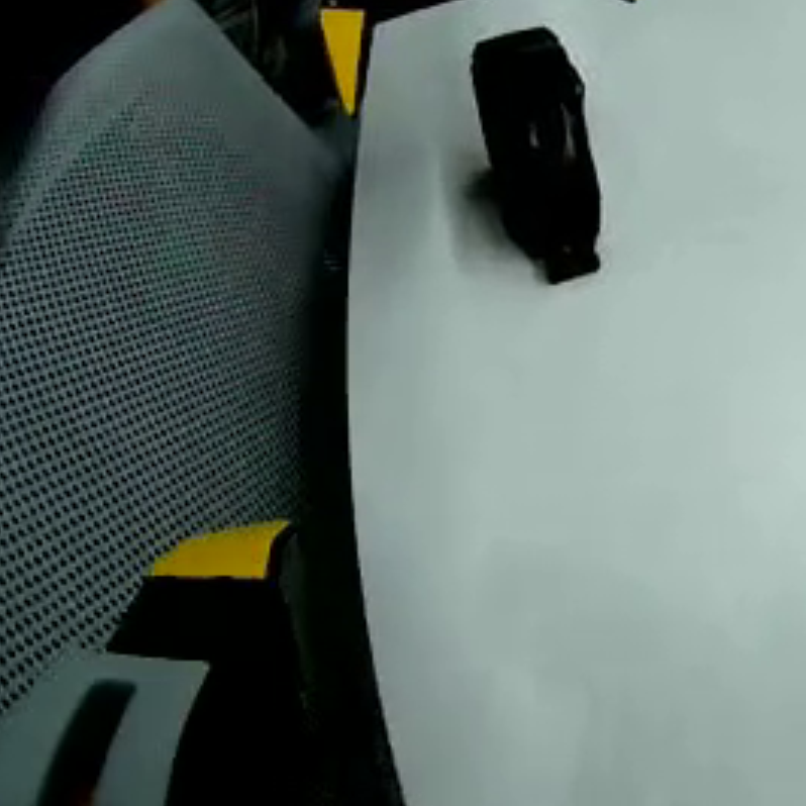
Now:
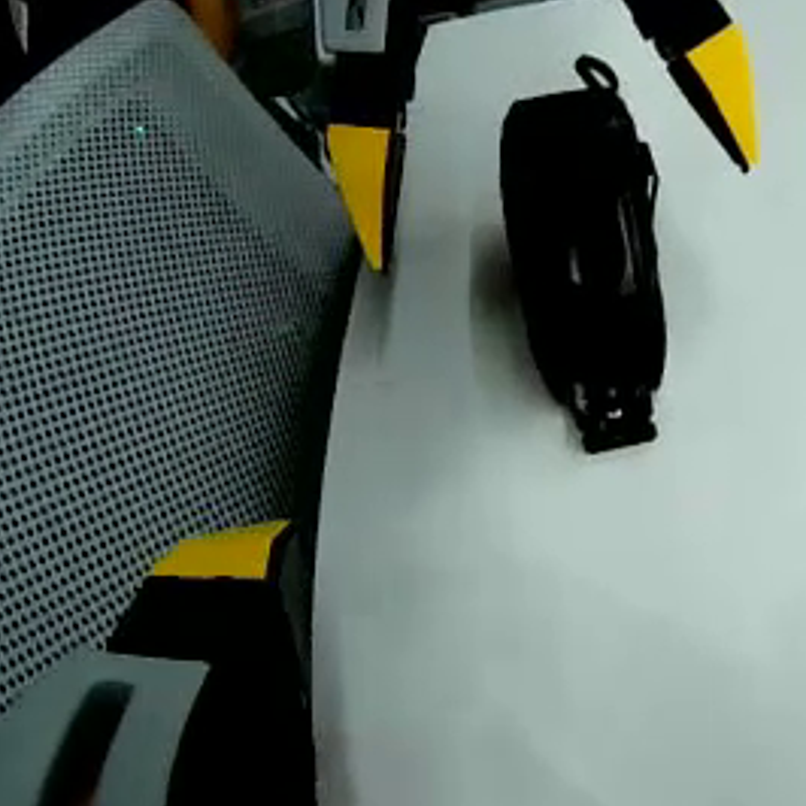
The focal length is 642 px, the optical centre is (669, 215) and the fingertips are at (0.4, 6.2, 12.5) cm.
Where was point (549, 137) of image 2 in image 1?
[506, 63]
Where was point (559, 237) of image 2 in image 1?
[520, 118]
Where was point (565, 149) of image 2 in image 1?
[515, 62]
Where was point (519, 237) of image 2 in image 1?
[490, 138]
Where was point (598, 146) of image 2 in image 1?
[535, 60]
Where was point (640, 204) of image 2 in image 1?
[572, 97]
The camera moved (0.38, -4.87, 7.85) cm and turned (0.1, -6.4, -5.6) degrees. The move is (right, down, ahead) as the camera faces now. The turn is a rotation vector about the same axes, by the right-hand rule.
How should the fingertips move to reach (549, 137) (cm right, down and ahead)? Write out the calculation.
In image 1: (506, 63)
Lens distortion: too large to triangulate
Depth ≈ 20.4 cm
Right of the camera = (x - centre x) × depth / focal length = (549 - 669) × 20.4 / 642 = -3.8 cm
Down from the camera = (y - centre y) × depth / focal length = (137 - 215) × 20.4 / 642 = -2.5 cm
From the fingertips = (right, down, depth) - fingertips = (-3.8, -2.5, 20.4) - (0.4, 6.2, 12.5) = (-4.2, -8.7, 7.9) cm
Is that point where the fingertips would close? no
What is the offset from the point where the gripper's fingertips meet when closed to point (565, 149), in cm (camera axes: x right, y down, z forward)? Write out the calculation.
In image 1: (515, 62)
Lens distortion: too large to triangulate
Depth ≈ 20.0 cm
Right of the camera = (x - centre x) × depth / focal length = (565 - 669) × 20.0 / 642 = -3.2 cm
Down from the camera = (y - centre y) × depth / focal length = (149 - 215) × 20.0 / 642 = -2.1 cm
From the fingertips = (right, down, depth) - fingertips = (-3.2, -2.1, 20.0) - (0.4, 6.2, 12.5) = (-3.6, -8.3, 7.5) cm
Is that point where the fingertips would close? no
